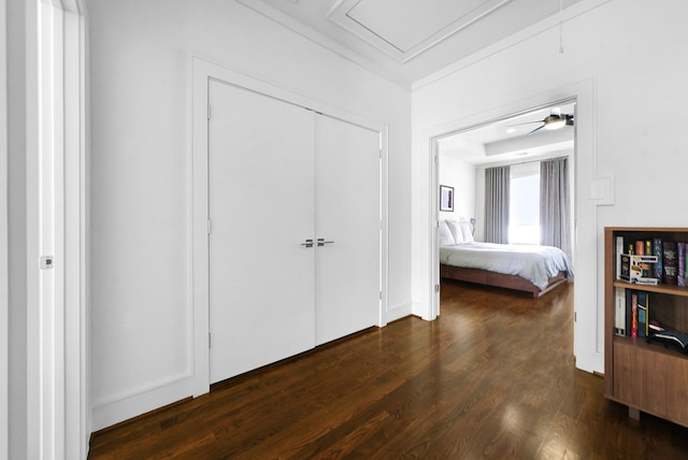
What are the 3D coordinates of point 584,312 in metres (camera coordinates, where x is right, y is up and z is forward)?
(1.75, -0.60, 2.06)

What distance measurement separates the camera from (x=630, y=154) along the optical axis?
183cm

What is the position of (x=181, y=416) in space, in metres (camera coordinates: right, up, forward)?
(-0.93, -1.06, 1.61)

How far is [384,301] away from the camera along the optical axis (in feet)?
9.64

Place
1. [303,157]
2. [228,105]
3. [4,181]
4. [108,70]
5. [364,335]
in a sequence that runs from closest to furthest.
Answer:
[4,181], [108,70], [228,105], [303,157], [364,335]

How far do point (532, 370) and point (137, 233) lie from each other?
2.77 m

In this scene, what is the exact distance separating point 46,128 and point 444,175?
20.9 feet

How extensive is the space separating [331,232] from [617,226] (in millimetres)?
2033

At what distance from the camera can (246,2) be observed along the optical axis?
196 cm

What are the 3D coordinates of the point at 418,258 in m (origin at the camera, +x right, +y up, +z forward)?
(0.85, -0.32, 3.20)

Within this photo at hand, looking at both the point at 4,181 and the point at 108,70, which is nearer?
the point at 4,181

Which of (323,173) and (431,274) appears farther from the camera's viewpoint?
(431,274)

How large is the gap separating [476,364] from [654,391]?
36.4 inches

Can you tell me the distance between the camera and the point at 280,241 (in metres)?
2.17

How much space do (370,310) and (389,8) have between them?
8.42ft

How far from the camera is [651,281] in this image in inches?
62.0

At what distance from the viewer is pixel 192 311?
69.4 inches

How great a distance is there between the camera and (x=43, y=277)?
46.6 inches

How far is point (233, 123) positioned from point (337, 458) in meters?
2.03

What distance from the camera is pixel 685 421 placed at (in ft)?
4.50

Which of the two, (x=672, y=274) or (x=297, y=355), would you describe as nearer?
(x=672, y=274)

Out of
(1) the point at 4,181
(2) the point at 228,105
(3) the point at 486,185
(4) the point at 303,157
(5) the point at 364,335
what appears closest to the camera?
(1) the point at 4,181

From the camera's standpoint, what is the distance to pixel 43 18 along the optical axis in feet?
3.92
